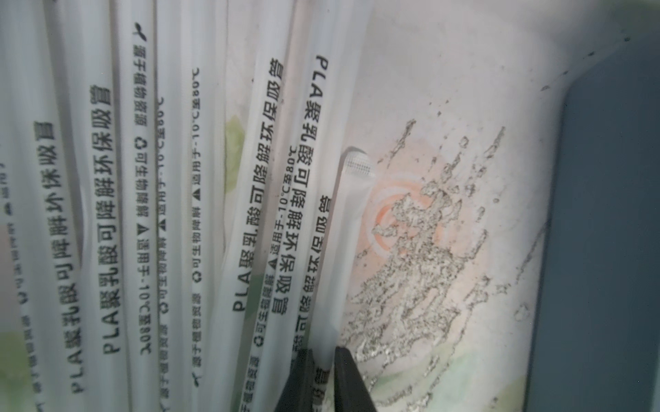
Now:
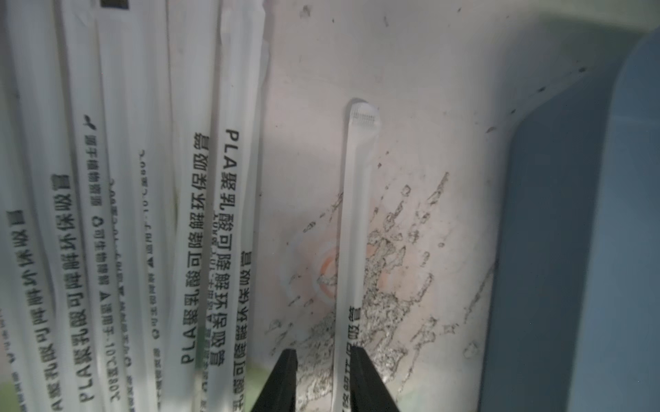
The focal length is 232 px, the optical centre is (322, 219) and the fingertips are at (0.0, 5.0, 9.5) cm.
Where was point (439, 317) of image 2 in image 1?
[492, 276]
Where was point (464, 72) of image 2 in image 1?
[522, 28]
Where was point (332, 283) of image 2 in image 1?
[387, 234]
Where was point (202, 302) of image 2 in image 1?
[261, 245]
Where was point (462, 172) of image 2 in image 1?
[517, 128]
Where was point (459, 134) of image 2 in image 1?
[515, 89]
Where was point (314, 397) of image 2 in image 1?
[363, 358]
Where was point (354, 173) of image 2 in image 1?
[414, 119]
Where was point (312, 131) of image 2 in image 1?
[376, 71]
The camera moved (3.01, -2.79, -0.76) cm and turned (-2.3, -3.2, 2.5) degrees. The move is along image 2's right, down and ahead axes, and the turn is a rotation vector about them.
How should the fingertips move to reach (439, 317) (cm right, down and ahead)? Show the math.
Same point in image 1: (492, 276)
Lens distortion: small
Without the rotation = (492, 276) rotated by (2.3, 3.2, -2.5) degrees = (513, 261)
Shift in x = 513 - 439 = 74 px
Pixels from centre = 513 - 322 = 191 px
Depth = (focal length · move right - pixels from centre · move ahead) / shift = (232 · 3.01 - 191 · (-0.76)) / 74 = (698.32 - (-145.16)) / 74 = 843.48 / 74 = 11.4 cm
Right of the camera ≈ 5.8 cm
Down from the camera ≈ 4.5 cm
Offset = (right, down, depth) - fingertips = (5.8, 4.5, 11.4) - (0.0, 5.0, 9.5) = (5.8, -0.5, 1.9) cm
Would the fingertips close on that exact spot? no
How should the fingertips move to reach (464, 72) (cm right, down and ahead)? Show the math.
Same point in image 1: (522, 28)
Lens distortion: small
Without the rotation = (522, 28) rotated by (2.3, 3.2, -2.5) degrees = (544, -9)
Shift in y = -9 - 72 = -81 px
Pixels from centre = -9 - 219 = -228 px
Depth = (focal length · move down - pixels from centre · move ahead) / shift = (232 · (-2.79) - (-228) · (-0.76)) / (-81) = (-647.28 - 173.28) / (-81) = -820.56 / (-81) = 10.1 cm
Right of the camera ≈ 6.2 cm
Down from the camera ≈ -6.1 cm
Offset = (right, down, depth) - fingertips = (6.2, -6.1, 10.1) - (0.0, 5.0, 9.5) = (6.2, -11.1, 0.6) cm
Would the fingertips close on that exact spot? no
